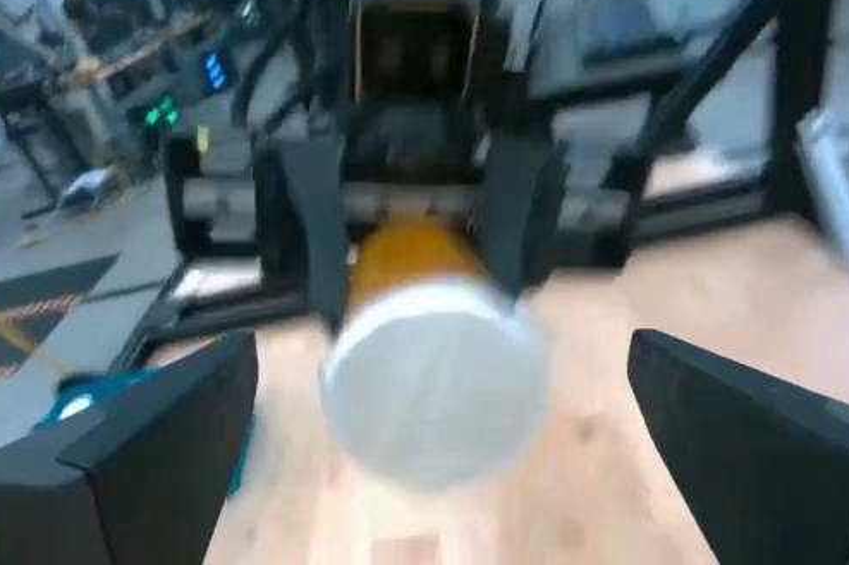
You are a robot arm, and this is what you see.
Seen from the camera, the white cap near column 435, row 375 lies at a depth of 108 millimeters.
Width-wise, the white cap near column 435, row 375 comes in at 45 millimeters.
